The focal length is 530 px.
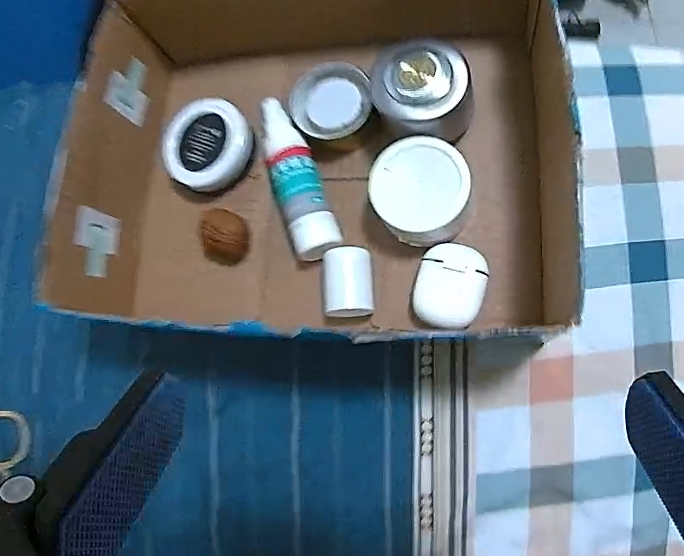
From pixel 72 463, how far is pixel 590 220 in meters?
0.34

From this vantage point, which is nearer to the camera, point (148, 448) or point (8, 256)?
point (148, 448)

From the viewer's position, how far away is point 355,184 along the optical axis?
0.38m

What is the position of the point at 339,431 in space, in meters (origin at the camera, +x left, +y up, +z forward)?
(0.003, -0.104, 0.352)

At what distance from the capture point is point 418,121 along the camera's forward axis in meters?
0.32

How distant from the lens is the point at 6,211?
0.46m

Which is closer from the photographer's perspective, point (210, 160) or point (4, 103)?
point (210, 160)

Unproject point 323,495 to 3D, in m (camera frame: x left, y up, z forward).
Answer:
(0.015, -0.150, 0.347)

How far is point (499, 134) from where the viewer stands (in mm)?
357

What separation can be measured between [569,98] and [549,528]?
0.879ft

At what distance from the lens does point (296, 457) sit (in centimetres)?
35.6

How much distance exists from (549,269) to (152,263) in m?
0.30

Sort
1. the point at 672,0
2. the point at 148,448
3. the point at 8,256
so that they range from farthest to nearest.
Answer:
the point at 672,0 > the point at 8,256 > the point at 148,448

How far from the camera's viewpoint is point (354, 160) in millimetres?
382

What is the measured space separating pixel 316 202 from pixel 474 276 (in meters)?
0.12

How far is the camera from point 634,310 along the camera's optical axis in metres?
0.32

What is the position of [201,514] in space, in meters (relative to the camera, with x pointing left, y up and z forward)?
(0.109, -0.179, 0.366)

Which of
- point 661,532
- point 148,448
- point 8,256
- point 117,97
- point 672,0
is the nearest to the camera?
point 148,448

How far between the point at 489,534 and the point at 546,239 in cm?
19.9

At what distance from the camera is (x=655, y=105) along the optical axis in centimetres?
33.2

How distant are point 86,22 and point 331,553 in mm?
887

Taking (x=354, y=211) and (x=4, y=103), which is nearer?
(x=354, y=211)

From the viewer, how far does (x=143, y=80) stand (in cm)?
40.2
